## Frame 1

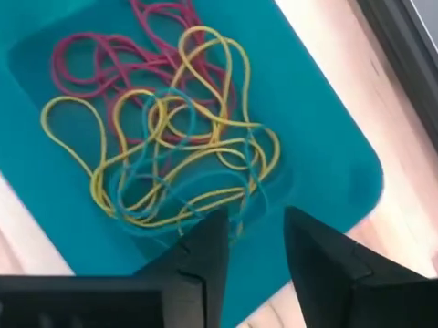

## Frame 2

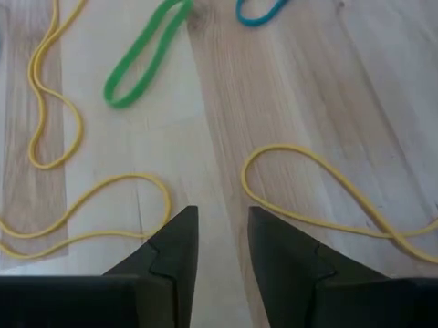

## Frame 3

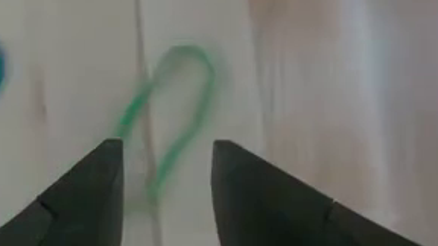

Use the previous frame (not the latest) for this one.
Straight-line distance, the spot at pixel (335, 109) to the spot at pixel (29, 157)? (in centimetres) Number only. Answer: 17.2
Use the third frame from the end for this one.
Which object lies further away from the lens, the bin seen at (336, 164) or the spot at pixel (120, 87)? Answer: spot at pixel (120, 87)
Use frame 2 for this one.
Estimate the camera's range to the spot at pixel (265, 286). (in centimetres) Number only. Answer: 8.8
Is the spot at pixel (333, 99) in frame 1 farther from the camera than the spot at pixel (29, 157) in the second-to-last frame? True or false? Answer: False
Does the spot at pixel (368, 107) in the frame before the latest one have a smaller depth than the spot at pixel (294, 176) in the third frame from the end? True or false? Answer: True
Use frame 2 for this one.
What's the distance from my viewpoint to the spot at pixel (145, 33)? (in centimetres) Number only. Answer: 17.8
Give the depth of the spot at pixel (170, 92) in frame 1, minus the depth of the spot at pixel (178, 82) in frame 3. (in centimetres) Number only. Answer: -3.1
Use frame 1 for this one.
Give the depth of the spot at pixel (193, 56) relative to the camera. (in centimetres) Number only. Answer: 16.8
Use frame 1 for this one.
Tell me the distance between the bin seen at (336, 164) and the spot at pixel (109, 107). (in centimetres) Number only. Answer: 12.9
